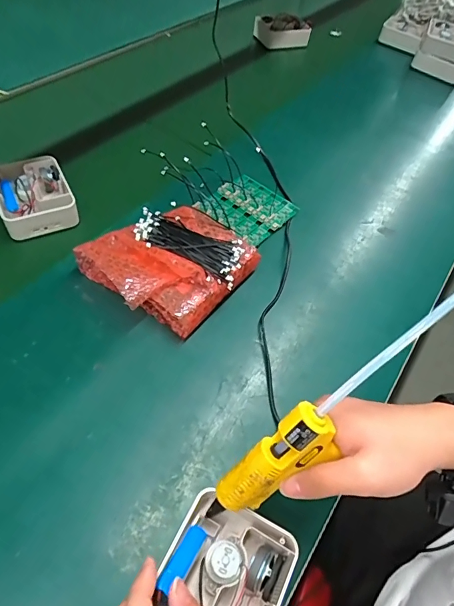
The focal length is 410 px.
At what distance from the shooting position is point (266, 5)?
1.06 m

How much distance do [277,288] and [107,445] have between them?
0.978ft

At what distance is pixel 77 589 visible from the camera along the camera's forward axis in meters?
0.36

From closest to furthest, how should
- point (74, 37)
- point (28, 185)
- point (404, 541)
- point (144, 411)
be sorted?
point (144, 411) → point (404, 541) → point (28, 185) → point (74, 37)

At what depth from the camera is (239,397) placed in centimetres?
47.8

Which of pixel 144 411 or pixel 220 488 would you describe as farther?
pixel 144 411

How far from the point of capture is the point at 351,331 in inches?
22.49

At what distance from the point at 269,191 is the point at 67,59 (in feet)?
2.35

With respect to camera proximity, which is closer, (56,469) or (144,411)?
(56,469)

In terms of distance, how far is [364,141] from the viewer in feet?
3.34

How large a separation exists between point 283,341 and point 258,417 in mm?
108

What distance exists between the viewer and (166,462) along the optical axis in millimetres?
427

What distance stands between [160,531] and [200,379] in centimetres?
16.0

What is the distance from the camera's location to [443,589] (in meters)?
0.38

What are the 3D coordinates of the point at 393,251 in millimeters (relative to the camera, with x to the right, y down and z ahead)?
(273, -85, 672)

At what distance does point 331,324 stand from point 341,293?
0.226 ft

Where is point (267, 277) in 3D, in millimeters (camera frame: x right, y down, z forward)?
(59, -36, 586)

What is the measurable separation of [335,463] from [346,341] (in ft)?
0.82

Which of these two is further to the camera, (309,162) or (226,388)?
(309,162)

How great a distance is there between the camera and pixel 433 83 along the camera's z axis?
1034 mm

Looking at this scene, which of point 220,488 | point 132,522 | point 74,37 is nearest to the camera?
point 220,488

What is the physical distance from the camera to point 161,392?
1.548 ft

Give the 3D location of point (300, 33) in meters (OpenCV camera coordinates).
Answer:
(0.186, -0.681, 1.033)
